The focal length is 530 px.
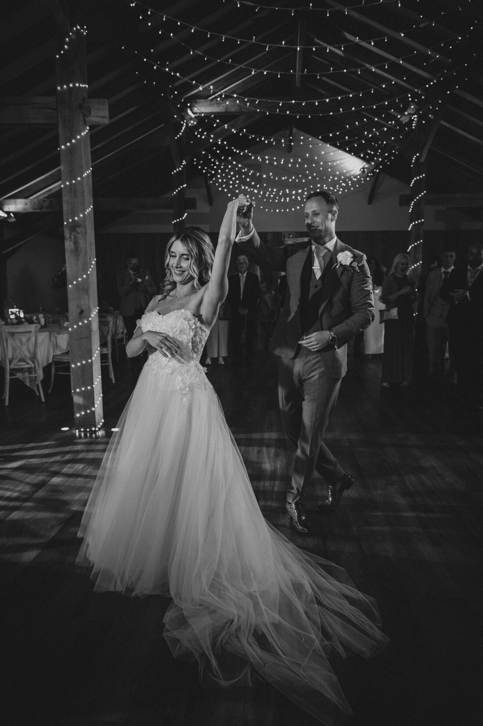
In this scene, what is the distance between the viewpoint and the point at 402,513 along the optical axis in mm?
2754

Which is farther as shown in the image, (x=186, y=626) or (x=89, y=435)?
(x=89, y=435)

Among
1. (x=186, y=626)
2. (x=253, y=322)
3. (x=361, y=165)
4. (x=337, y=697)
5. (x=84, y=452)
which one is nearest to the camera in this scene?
(x=337, y=697)

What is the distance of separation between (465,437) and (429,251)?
10322mm

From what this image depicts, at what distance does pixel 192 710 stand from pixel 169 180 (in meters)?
12.7

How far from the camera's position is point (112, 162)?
895 centimetres

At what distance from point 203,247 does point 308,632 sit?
56.7 inches

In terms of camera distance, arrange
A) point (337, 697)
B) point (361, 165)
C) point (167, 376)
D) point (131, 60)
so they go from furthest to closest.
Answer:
point (361, 165)
point (131, 60)
point (167, 376)
point (337, 697)

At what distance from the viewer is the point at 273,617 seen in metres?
1.73

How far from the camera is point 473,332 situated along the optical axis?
522 centimetres

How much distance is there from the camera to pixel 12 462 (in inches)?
141

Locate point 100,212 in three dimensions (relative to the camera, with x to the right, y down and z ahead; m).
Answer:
(-3.37, -3.60, 12.61)

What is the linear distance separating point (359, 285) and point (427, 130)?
21.5 feet

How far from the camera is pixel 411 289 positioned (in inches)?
225

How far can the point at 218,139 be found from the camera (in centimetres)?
1011

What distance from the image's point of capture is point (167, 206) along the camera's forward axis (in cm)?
959

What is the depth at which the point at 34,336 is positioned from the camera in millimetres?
5258

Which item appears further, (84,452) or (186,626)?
(84,452)

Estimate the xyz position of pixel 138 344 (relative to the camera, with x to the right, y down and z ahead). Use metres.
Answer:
(-0.42, -0.07, 2.16)

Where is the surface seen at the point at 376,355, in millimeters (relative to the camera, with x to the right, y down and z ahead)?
(2276, -126, 8867)

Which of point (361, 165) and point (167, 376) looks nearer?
point (167, 376)

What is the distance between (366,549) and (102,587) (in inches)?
45.1

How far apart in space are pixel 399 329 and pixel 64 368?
4.63 metres
